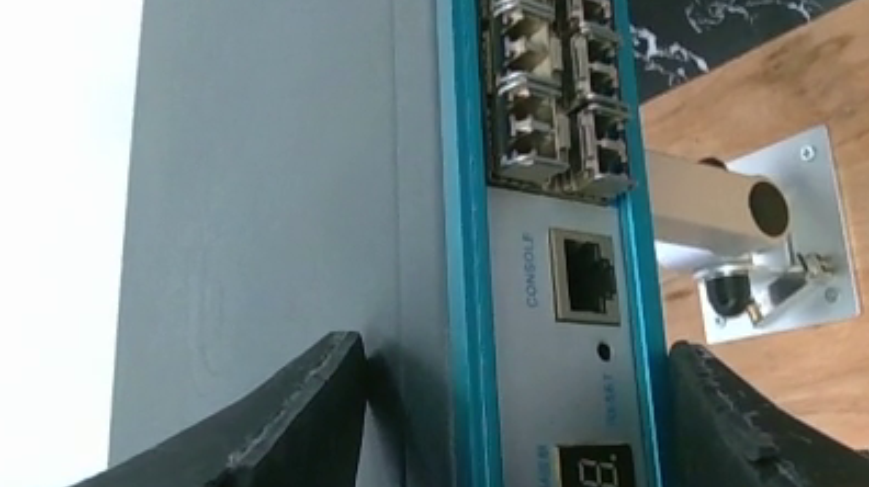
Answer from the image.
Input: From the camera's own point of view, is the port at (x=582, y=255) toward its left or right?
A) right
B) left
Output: A
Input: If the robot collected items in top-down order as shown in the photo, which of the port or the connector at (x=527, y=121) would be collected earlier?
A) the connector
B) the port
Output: A
